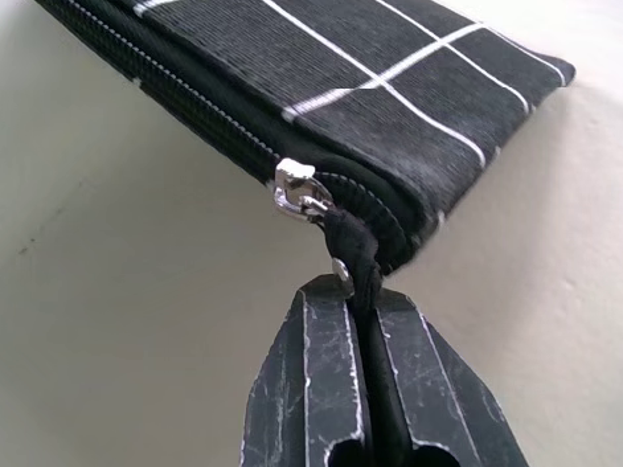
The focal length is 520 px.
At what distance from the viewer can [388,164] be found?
9.1cm

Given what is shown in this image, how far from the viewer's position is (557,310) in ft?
0.48

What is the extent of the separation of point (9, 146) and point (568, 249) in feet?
0.61

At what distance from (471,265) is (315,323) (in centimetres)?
8.8

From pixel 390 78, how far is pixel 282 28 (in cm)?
2.7

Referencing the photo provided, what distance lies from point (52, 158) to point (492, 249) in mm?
146

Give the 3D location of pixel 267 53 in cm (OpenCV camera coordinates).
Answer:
(-0.9, -3.6, 10.6)

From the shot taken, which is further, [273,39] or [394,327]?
[273,39]

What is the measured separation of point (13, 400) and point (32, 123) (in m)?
0.10

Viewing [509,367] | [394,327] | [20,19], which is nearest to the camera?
[394,327]

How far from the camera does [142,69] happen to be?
0.338 ft

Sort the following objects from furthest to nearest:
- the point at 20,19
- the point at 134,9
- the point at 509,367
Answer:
the point at 20,19 > the point at 509,367 > the point at 134,9

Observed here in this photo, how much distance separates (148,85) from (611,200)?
0.14m

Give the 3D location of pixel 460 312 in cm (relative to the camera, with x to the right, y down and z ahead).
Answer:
(4.1, 2.2, 14.5)

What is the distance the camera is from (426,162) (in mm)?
98

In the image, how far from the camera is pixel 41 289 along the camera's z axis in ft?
0.52

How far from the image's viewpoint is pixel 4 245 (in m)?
0.16

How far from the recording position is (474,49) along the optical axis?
0.15 meters

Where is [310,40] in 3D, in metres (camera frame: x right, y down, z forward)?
(0.000, -0.043, 0.116)

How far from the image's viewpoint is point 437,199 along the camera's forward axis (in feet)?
0.30

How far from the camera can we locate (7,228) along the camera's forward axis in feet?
0.55

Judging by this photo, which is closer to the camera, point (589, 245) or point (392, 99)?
point (392, 99)

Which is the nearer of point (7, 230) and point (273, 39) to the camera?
point (273, 39)
